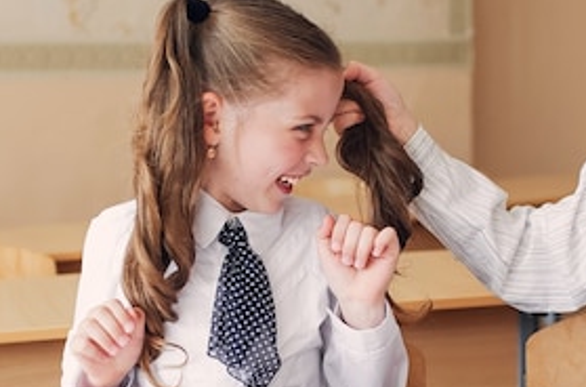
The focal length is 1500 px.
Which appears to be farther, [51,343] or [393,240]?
[51,343]

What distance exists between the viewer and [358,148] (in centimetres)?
206

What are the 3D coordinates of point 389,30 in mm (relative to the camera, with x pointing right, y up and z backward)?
(361, 607, -5590)

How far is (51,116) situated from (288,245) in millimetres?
3238

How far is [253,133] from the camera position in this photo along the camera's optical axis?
198 cm

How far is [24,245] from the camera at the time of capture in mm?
3768

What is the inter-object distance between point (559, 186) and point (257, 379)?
120 inches

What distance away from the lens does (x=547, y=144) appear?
626 cm

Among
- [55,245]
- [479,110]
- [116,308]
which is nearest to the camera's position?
[116,308]

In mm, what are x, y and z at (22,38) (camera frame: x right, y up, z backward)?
(-905, 517, -5117)

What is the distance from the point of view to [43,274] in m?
3.45

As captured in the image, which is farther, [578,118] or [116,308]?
[578,118]

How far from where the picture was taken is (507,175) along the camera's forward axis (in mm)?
6170

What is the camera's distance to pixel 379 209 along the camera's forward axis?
2056 millimetres

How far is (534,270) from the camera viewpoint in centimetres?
206

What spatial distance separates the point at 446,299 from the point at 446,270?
0.31 metres

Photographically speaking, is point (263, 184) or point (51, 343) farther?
point (51, 343)

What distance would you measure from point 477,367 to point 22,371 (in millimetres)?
875

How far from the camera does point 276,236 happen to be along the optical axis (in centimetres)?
208

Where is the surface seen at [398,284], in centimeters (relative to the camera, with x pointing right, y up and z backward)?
(21, -18, -293)

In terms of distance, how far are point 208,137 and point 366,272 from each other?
283 millimetres

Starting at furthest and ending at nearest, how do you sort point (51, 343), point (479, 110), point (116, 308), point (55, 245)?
1. point (479, 110)
2. point (55, 245)
3. point (51, 343)
4. point (116, 308)

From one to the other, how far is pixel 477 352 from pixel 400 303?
0.27 m
